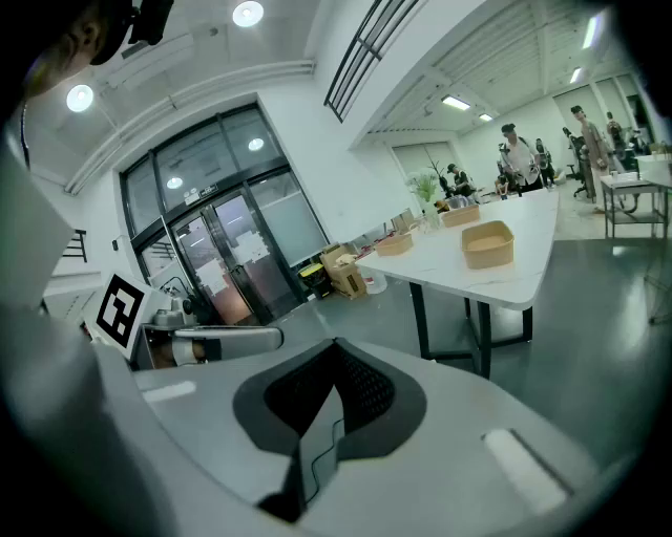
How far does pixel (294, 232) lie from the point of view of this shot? Roughly 296.0 centimetres from the viewpoint.
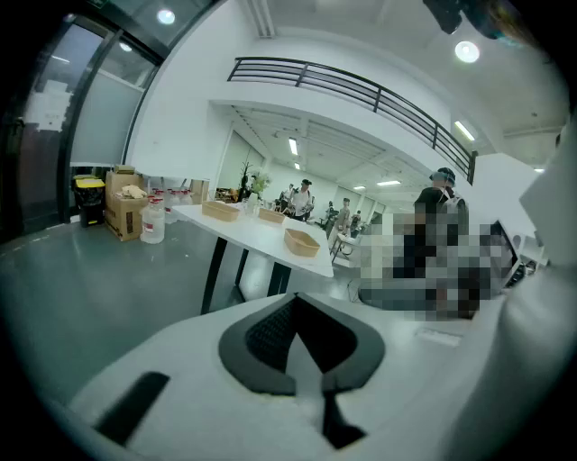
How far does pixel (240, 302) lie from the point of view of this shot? Roughly 100.7 centimetres from the viewpoint.
